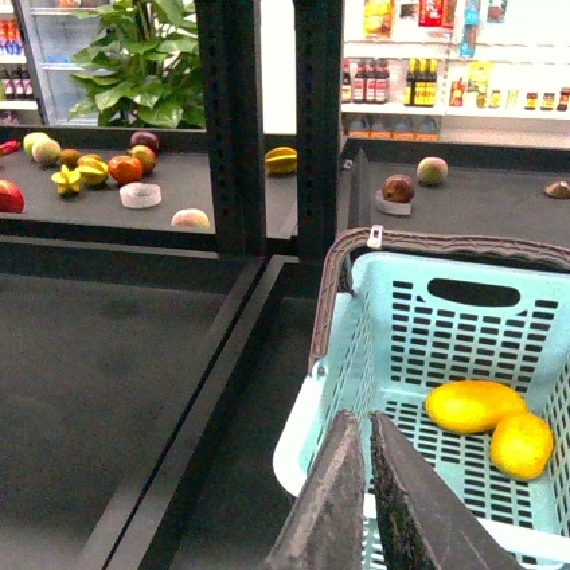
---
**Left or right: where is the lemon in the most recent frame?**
right

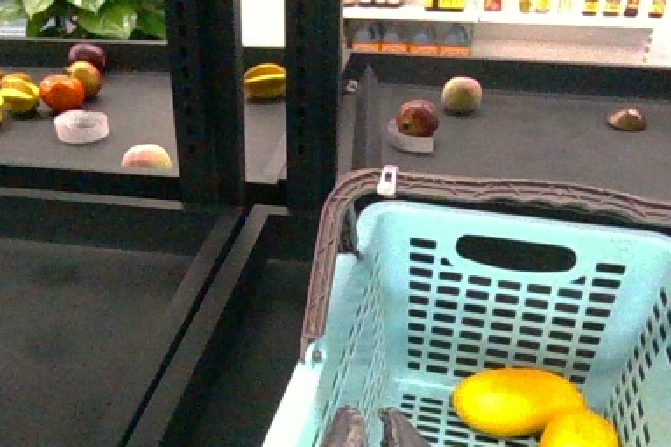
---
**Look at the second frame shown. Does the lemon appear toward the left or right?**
right

